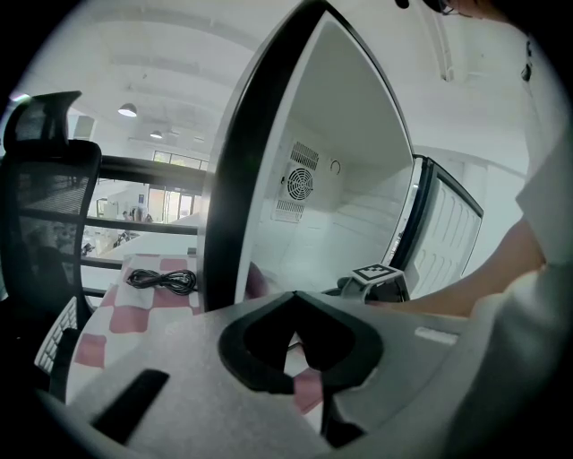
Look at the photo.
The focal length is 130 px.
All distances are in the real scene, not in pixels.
The distance from pixel 245,218 to pixel 366,193 is 40.6 cm.
The distance from the camera to pixel 291,124 is 26.2 cm.
Measured from the camera, pixel 308,180 is 35.7 cm away.
Along the camera's viewing axis, pixel 366,193 is 37.1 cm out.
